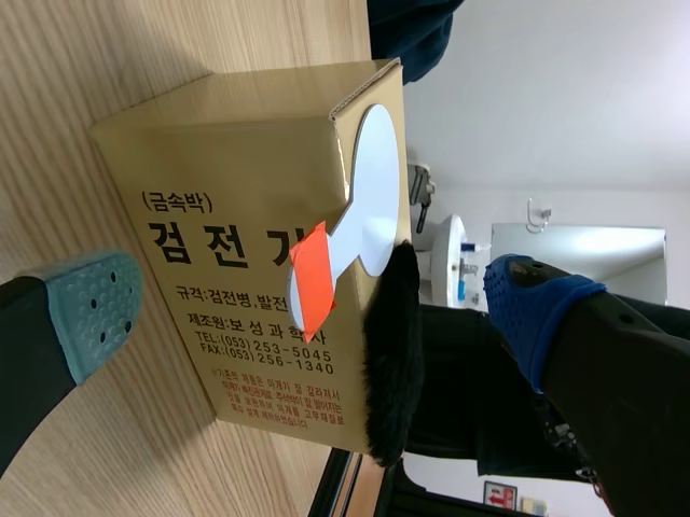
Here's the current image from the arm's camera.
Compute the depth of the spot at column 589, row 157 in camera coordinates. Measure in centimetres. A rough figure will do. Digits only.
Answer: 197
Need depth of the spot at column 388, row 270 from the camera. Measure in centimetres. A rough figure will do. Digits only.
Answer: 20
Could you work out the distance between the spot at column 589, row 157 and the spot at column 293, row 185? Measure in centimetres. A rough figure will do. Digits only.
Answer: 220
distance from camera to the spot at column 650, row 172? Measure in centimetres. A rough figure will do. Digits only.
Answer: 203
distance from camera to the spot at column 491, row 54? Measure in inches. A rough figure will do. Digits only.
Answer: 55
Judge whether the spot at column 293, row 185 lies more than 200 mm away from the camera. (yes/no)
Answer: no
